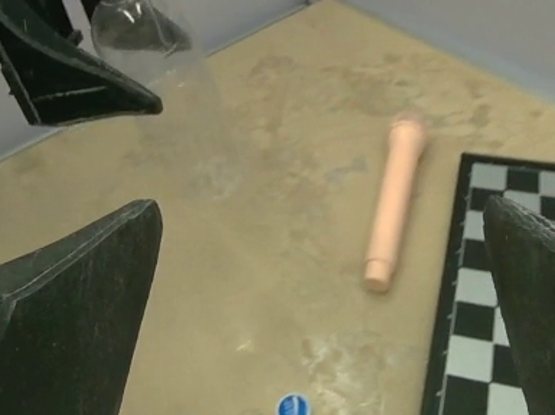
Q: To stop the white cap at pixel [293, 409] from being pushed sideways into the small bottle at pixel [143, 39], which side of the white cap at pixel [293, 409] should a stopper go on, right or left, as the camera sees it? Format: JSON
A: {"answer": "left"}
Q: Which direction, right or left, is a sideways-moving arm going if it passes over the white cap at pixel [293, 409] before the small bottle at pixel [143, 39]? Format: JSON
A: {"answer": "left"}
